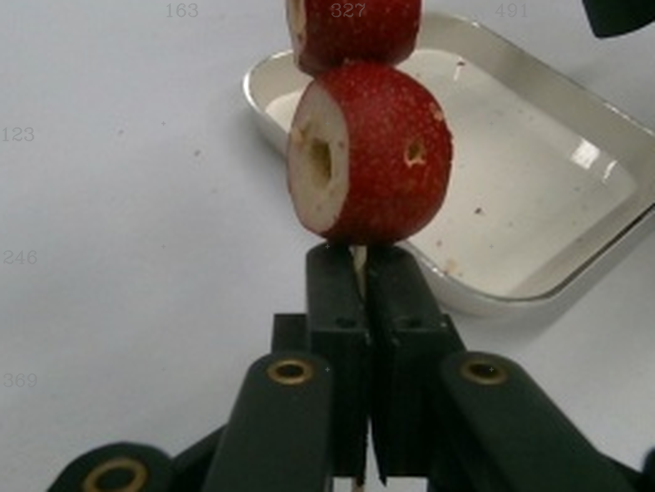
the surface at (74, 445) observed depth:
0.136 m
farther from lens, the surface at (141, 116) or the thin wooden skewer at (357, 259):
the surface at (141, 116)
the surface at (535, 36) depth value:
0.340 m
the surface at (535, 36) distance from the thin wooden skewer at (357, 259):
0.306 m
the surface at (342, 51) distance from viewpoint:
0.091 m
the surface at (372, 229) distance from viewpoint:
0.086 m
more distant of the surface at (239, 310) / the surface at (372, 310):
the surface at (239, 310)
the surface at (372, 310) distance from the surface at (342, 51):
0.043 m
